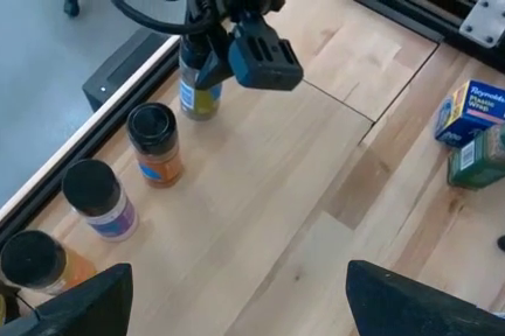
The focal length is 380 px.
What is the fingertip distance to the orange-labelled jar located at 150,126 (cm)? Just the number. 24.6
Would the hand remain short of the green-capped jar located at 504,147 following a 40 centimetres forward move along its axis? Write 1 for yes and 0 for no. 0
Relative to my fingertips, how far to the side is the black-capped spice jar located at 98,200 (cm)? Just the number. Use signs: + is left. 9.3
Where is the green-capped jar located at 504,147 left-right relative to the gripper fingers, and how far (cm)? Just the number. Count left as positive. -30.3
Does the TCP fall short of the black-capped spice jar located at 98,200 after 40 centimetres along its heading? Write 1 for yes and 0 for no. 0
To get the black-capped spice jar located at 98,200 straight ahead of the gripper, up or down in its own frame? down
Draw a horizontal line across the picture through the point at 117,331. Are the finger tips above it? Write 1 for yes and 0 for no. 1
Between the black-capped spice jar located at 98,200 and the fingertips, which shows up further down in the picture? the fingertips
